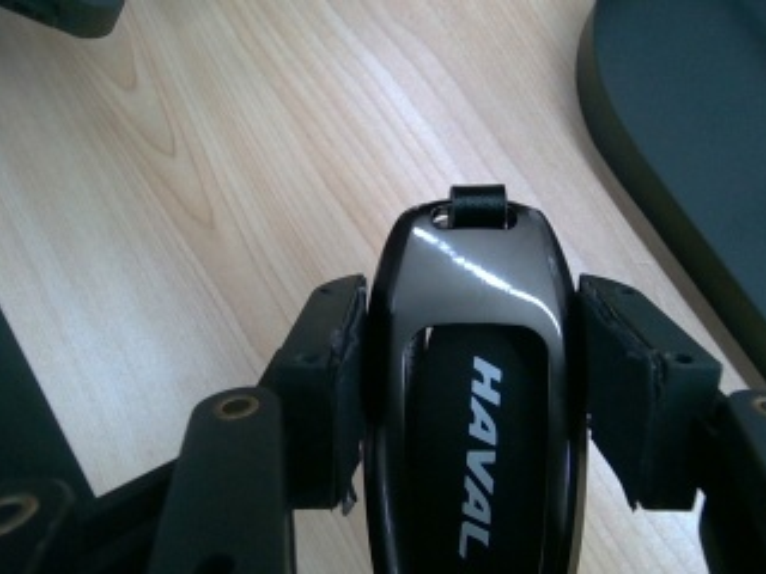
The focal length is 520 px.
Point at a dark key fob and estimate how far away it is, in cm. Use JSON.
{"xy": [475, 446], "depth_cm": 8.0}
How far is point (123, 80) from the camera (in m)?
0.25
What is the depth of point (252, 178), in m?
0.24
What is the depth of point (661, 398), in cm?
6.6
